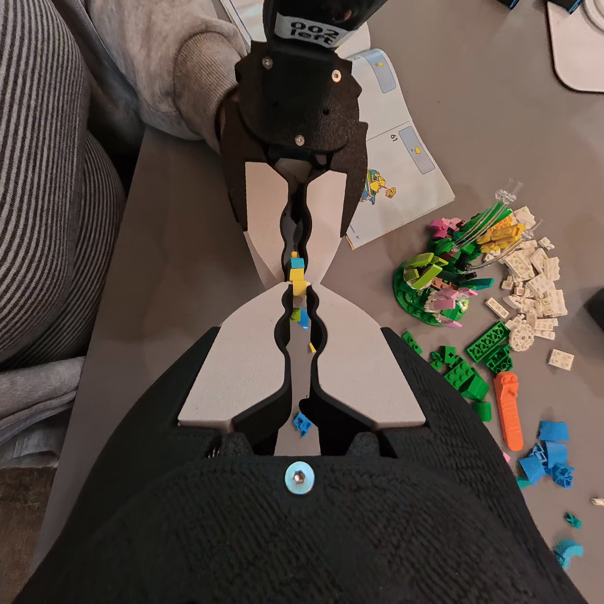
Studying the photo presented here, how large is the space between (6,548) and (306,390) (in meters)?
1.409

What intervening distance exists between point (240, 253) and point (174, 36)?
0.165 meters

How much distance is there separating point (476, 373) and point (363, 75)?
0.325 m

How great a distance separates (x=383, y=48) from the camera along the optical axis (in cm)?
28.4

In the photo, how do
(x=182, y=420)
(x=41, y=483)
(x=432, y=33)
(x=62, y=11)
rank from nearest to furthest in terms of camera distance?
(x=182, y=420), (x=62, y=11), (x=432, y=33), (x=41, y=483)

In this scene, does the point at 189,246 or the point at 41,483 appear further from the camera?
the point at 41,483

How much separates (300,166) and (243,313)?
129 mm

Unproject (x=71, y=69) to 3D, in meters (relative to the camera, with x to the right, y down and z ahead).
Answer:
(-0.169, -0.170, 0.185)

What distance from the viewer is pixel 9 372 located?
0.167m

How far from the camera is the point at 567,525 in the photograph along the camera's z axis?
9.52 inches

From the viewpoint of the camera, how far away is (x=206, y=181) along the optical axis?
0.254 meters

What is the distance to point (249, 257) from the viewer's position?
24.9 centimetres

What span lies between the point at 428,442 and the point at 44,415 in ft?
0.928

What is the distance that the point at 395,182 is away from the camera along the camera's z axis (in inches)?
10.55

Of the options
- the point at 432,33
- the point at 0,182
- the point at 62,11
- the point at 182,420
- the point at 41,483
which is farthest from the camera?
the point at 41,483

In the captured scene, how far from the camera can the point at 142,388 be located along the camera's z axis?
0.229 meters

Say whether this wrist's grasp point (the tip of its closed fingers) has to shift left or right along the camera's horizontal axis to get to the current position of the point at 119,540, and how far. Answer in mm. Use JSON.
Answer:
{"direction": "left", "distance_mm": 30}

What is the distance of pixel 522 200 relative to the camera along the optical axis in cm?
27.6

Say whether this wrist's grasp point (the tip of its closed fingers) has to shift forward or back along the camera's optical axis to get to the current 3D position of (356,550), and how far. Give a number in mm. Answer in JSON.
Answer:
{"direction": "back", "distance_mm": 103}

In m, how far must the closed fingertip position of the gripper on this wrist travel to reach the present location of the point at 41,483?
1.364

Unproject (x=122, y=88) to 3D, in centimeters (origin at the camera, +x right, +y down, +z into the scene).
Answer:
(-18.1, -21.5, 25.5)

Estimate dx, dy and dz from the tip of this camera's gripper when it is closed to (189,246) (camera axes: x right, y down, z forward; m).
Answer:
(-0.108, -0.046, 0.101)

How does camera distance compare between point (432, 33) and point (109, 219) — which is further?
point (432, 33)

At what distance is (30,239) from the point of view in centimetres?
15.4

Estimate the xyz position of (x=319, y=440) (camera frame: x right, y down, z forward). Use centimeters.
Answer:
(1.6, 12.8, 23.5)

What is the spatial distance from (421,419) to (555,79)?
455 millimetres

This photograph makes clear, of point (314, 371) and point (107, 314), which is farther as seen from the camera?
point (107, 314)
